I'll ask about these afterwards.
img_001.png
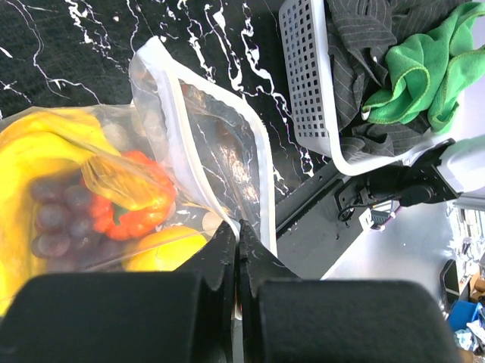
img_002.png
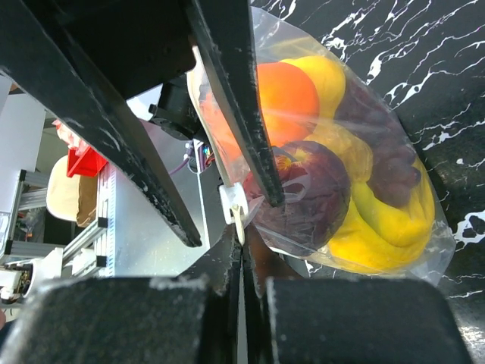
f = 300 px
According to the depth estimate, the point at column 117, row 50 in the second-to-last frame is 0.297 m from the camera.
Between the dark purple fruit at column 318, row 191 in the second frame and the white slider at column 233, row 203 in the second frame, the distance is 0.064 m.
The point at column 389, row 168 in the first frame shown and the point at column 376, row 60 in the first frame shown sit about 0.227 m from each other.
